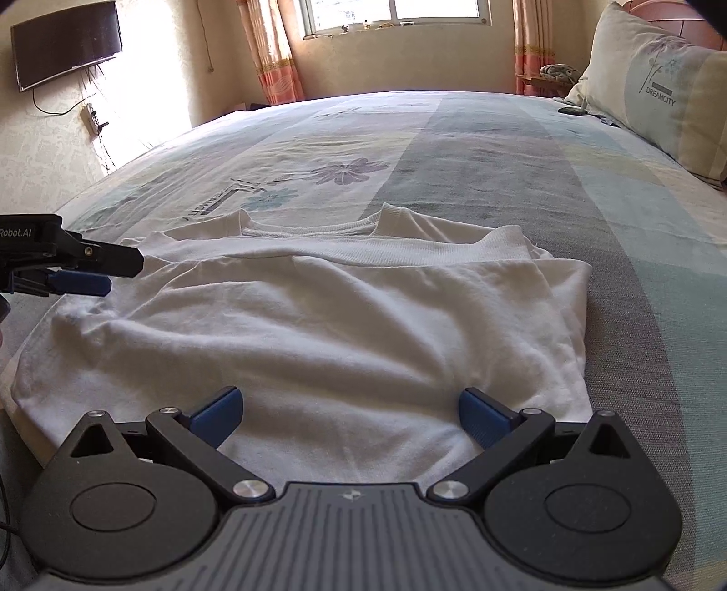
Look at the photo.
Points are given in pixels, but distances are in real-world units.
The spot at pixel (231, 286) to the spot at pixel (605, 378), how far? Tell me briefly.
Roughly 23.2 cm.
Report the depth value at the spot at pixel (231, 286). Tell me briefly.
About 21.7 cm from the camera.
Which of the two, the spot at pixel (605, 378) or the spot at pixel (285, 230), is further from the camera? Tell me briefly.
The spot at pixel (285, 230), I'd say.
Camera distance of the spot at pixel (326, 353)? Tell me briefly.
Somewhere near 16.2 cm.
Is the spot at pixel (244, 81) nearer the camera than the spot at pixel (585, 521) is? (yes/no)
No.
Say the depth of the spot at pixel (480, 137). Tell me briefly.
It's about 49.0 cm away.
